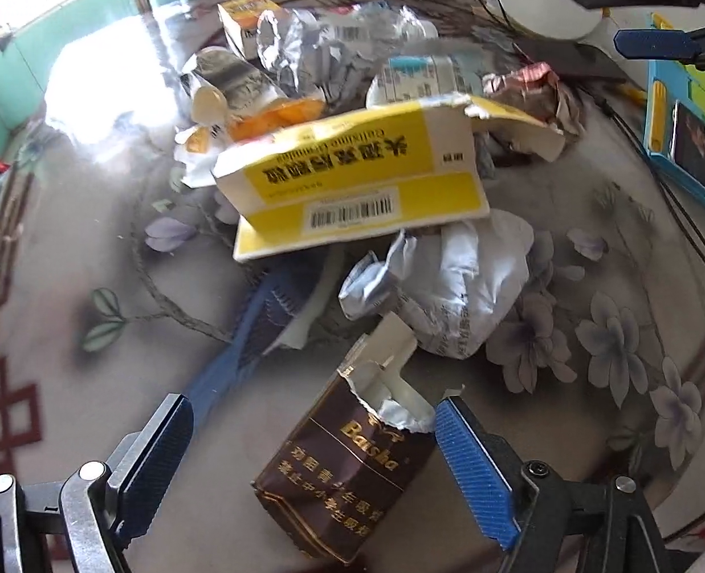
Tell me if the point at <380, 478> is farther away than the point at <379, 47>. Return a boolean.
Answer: false
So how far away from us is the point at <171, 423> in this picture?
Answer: approx. 8.6cm
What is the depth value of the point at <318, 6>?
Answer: approx. 36.8cm
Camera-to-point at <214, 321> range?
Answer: approx. 16.3cm
